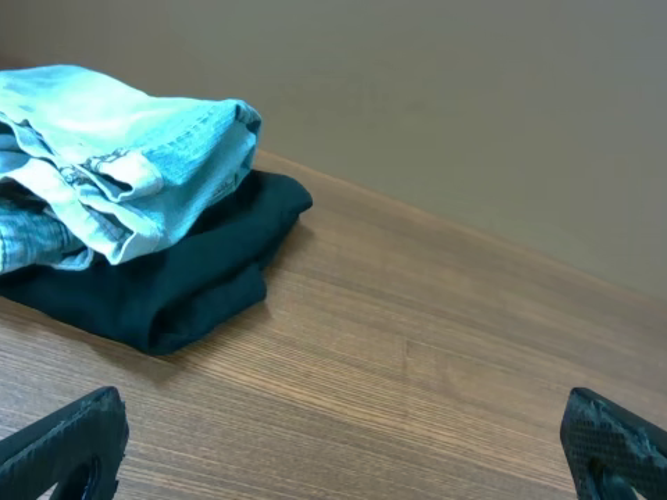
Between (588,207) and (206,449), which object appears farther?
(588,207)

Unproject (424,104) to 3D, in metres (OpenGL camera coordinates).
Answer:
(0.113, 0.180, -0.555)

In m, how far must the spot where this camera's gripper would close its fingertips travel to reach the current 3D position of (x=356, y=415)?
0.23

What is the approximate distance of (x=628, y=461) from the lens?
72mm

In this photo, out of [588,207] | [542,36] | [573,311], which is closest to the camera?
[542,36]

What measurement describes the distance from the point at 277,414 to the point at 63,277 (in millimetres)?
159

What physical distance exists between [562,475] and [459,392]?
0.09 meters

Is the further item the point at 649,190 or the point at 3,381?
the point at 649,190

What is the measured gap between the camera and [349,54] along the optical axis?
1.761ft

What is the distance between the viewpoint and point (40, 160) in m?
0.27

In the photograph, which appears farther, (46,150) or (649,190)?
(649,190)

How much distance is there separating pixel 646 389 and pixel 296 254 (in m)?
0.39

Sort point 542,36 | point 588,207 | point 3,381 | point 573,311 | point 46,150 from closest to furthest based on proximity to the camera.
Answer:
1. point 3,381
2. point 46,150
3. point 542,36
4. point 573,311
5. point 588,207

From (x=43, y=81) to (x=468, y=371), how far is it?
0.45 meters

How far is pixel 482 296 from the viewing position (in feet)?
1.61

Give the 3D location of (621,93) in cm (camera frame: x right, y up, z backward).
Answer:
(34.0, 18.4, -51.5)

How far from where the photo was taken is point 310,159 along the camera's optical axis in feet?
2.01

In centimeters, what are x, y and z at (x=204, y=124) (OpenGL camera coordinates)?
(-10.2, 10.1, -36.4)

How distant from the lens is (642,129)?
1.747ft

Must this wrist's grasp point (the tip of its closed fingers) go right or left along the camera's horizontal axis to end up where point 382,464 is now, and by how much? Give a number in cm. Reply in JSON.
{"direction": "right", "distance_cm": 2.9}

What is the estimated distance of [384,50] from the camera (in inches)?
20.80

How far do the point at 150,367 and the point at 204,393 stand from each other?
0.04 metres

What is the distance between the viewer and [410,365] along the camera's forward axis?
0.36 m

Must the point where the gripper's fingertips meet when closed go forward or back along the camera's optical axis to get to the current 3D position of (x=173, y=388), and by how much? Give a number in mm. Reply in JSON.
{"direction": "forward", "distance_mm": 184}

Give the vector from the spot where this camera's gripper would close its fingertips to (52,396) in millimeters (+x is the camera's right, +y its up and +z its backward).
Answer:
(-156, -46, -155)

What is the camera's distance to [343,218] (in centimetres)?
53.0

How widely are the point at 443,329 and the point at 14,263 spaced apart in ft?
1.09
